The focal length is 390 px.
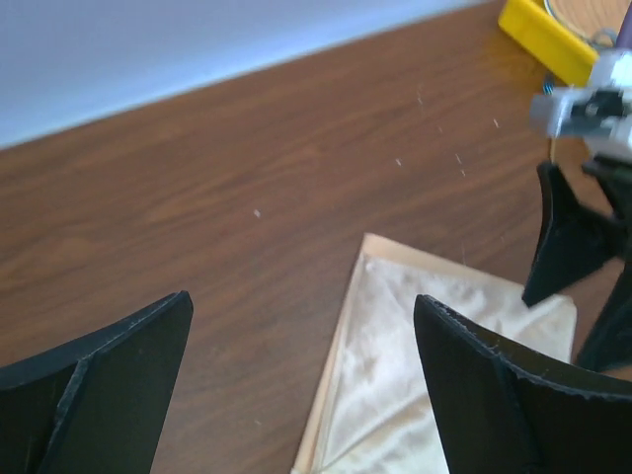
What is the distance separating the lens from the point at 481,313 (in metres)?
0.415

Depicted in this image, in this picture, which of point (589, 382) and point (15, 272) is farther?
point (15, 272)

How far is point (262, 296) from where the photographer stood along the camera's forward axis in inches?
15.71

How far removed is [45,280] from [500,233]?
0.499 metres

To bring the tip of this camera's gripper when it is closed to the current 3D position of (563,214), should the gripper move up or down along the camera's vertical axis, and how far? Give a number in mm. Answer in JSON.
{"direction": "up", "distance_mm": 45}

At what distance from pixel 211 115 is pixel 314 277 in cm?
24.9

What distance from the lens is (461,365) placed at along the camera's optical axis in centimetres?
10.0

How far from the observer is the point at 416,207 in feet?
1.523

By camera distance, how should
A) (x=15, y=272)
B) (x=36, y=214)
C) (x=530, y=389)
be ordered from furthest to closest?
1. (x=36, y=214)
2. (x=15, y=272)
3. (x=530, y=389)

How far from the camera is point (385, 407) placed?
364mm

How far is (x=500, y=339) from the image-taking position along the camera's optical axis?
0.100 metres

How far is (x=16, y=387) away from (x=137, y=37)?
0.475 metres

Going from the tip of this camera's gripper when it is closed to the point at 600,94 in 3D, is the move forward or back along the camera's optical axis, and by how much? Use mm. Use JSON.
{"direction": "forward", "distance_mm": 66}

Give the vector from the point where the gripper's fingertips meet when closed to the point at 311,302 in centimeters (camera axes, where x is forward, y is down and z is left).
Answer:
(25.4, 4.1, 0.3)

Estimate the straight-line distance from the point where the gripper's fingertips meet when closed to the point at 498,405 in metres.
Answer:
0.082

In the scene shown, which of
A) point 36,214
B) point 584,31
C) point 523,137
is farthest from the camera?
point 584,31

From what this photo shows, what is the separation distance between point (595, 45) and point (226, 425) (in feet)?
2.279

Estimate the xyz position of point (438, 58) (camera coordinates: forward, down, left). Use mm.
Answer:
(579, -275, -177)

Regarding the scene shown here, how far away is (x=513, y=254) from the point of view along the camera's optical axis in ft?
1.483

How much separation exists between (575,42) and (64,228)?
0.696 m

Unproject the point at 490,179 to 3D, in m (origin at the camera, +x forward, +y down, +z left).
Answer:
(0.495, -0.079, -0.217)

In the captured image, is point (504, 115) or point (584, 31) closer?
point (504, 115)

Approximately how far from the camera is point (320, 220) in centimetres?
44.3

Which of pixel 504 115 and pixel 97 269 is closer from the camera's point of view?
pixel 97 269

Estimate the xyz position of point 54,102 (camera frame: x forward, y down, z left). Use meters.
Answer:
(0.447, -0.162, 0.314)

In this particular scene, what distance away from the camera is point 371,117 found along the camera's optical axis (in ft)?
1.692

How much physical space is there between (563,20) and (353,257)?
0.528 metres
